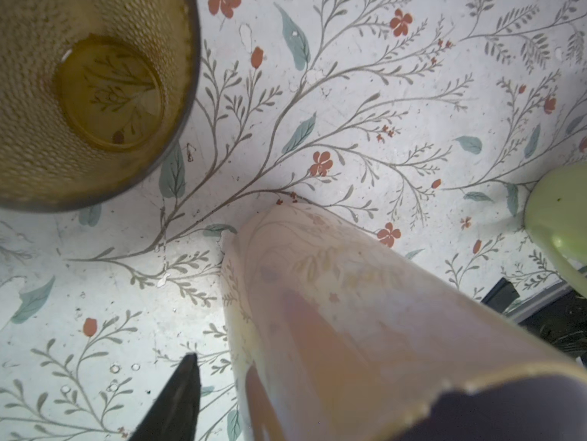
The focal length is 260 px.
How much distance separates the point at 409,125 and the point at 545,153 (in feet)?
0.402

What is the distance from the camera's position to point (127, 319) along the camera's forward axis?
0.135 m

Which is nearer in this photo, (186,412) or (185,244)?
(186,412)

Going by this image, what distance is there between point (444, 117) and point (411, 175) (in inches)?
1.56

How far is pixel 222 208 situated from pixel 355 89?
0.100 meters

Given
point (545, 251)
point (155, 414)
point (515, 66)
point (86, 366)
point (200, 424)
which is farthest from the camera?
point (545, 251)

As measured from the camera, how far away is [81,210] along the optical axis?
115mm

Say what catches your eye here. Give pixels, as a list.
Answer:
- pink mug [341,312]

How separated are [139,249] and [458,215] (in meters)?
0.216

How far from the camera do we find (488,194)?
0.695 feet

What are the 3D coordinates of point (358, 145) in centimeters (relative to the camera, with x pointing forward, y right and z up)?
(16.5, 3.7, 4.3)

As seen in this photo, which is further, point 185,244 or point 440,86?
point 440,86

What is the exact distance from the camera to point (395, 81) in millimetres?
164

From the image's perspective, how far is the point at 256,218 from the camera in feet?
0.488

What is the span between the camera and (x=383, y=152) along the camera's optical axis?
172mm

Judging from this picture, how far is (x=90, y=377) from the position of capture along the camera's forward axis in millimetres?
134

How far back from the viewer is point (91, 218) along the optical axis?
117 mm

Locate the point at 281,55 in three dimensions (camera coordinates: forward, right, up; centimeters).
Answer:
(13.6, -0.8, 8.1)
